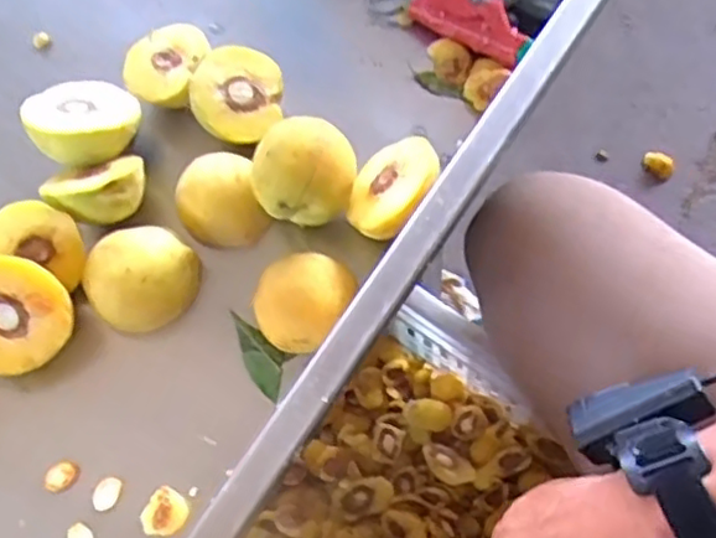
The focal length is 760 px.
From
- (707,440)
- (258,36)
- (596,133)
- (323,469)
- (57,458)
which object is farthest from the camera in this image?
(596,133)

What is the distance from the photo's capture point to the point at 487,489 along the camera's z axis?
0.607 meters

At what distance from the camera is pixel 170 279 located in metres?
0.459

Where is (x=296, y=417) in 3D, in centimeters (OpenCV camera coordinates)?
(-3.2, 7.6, 39.6)

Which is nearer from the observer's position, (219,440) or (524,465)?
(219,440)

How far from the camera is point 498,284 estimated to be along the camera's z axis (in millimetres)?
470

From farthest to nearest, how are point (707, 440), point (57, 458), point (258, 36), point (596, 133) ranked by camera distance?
point (596, 133)
point (258, 36)
point (57, 458)
point (707, 440)

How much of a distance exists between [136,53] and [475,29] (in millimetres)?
232

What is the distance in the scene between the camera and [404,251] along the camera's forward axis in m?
0.420

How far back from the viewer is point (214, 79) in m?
0.493

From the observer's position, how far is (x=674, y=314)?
436mm

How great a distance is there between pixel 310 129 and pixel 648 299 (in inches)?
8.77

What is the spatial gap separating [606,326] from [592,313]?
1.1 centimetres

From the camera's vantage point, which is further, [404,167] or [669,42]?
[669,42]

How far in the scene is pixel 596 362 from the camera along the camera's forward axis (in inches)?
17.50

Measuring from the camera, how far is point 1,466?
1.449 feet

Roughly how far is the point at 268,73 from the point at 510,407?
0.341 m

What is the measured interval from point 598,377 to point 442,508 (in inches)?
8.75

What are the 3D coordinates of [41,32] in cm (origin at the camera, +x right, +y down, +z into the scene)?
(-23.5, -17.5, 57.9)

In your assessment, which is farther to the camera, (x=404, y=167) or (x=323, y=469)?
(x=323, y=469)

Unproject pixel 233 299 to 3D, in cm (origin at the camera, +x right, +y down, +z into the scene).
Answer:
(-7.8, 1.9, 48.6)

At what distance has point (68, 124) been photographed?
18.99 inches

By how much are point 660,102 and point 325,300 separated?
2.328 ft
